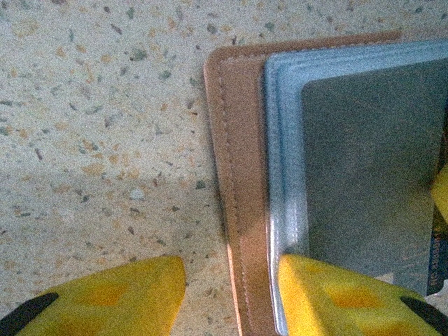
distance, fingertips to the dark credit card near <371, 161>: 58mm
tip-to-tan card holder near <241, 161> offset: Right by 4mm; up by 38mm; forward by 5mm
